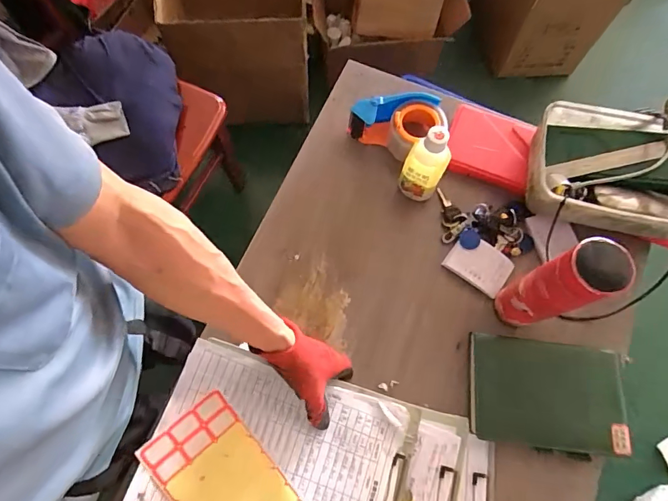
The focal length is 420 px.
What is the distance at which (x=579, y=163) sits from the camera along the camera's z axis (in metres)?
0.633

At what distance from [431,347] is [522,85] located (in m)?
1.231

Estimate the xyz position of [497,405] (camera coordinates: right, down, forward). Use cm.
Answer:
(22.7, 21.5, 59.3)

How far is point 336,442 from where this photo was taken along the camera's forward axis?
1.773 feet

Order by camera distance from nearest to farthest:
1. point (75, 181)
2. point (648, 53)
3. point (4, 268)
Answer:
point (4, 268) → point (75, 181) → point (648, 53)

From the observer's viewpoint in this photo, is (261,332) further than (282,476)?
No

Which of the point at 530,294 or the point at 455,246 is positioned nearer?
the point at 530,294

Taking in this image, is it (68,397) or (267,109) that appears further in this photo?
(267,109)

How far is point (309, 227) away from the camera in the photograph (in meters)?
0.687

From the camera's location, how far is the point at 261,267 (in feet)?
2.173

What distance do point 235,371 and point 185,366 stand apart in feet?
0.209

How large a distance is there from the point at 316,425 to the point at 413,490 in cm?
15.9

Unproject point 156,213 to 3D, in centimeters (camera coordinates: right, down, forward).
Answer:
(-15.5, -3.3, 36.4)

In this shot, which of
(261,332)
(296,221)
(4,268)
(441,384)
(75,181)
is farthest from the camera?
(296,221)

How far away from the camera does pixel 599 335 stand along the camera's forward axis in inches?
25.27

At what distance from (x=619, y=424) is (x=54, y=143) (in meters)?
0.694

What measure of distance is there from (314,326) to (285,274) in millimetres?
95

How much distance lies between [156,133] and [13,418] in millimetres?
876

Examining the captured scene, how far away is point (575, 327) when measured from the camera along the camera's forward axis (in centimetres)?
64.3

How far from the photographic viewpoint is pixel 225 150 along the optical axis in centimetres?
128.3

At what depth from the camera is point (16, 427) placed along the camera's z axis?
9.62 inches

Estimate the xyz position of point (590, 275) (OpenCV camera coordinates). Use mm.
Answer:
(271, 26, 455)

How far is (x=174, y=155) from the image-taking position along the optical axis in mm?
1015
